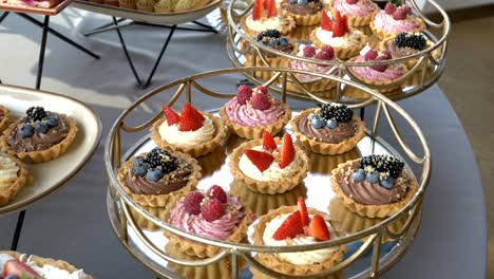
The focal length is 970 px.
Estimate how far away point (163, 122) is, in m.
0.986
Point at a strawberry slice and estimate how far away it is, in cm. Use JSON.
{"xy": [286, 151], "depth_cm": 92.9}
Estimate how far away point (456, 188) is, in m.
1.073
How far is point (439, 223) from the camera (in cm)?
101.0
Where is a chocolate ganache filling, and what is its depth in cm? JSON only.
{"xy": [375, 181], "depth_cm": 90.3}
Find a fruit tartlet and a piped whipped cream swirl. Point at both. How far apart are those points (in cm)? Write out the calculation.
Fruit tartlet: at (297, 235), depth ~ 83.3 cm
Piped whipped cream swirl: at (296, 241), depth ~ 82.8 cm
Gap in the image plane ~ 0.5 cm
Depth gap = 83.3 - 82.8 = 0.5 cm
Distance = sqrt(gap in the image plane**2 + depth gap**2) = sqrt(0.5**2 + 0.5**2) = 0.7 cm
